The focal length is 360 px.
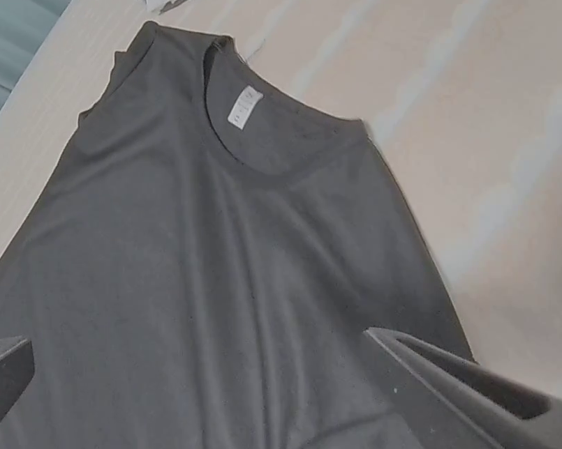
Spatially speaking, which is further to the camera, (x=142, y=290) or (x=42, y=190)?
(x=42, y=190)

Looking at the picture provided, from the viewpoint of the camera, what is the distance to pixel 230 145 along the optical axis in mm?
268

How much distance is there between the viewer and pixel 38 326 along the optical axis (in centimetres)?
34.7

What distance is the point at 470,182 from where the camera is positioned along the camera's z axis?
171 millimetres

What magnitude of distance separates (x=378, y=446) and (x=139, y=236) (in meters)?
0.23

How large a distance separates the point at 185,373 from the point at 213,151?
16.0 cm

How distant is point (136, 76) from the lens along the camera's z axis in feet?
1.23

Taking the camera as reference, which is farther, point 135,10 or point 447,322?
point 135,10

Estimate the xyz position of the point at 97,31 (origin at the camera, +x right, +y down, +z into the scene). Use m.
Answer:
(-0.367, -0.397, 0.608)

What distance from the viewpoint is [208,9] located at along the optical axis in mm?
351

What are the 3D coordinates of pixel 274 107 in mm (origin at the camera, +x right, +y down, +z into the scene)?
(-3, -84, 254)

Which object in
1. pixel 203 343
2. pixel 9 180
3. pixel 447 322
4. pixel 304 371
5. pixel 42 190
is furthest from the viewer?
pixel 9 180

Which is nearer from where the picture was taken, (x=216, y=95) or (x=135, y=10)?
(x=216, y=95)

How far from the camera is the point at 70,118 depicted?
0.52m

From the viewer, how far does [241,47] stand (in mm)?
298

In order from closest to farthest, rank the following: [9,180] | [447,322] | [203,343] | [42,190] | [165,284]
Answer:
1. [447,322]
2. [203,343]
3. [165,284]
4. [42,190]
5. [9,180]

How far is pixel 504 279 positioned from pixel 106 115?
16.39 inches

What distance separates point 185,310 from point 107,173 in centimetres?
19.7

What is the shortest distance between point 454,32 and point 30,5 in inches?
67.69

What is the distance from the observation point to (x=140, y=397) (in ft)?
0.78

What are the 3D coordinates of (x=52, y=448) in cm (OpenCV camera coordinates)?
(-19.9, 22.4, 27.5)

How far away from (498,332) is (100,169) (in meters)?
0.38

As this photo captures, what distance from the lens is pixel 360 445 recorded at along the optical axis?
0.520 feet
